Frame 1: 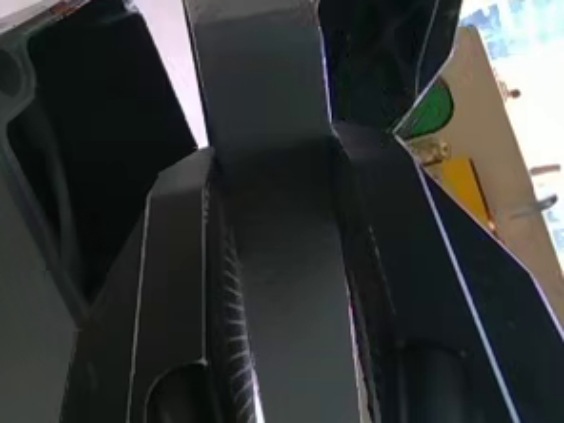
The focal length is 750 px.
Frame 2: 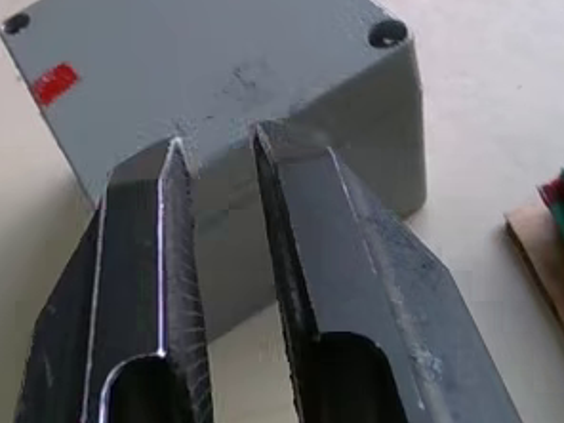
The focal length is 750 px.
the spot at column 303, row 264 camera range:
2.8 inches
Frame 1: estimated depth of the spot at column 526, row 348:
2.7 inches
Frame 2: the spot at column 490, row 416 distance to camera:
2.6 inches
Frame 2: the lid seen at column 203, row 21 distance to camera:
6.2 inches
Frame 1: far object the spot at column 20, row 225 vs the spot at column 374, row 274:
The spot at column 20, row 225
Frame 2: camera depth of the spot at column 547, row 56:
8.3 inches
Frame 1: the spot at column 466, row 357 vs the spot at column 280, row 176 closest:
The spot at column 466, row 357
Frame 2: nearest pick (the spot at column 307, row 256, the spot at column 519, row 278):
The spot at column 307, row 256
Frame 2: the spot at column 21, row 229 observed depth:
8.3 inches
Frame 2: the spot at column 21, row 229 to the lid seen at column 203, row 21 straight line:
3.6 inches
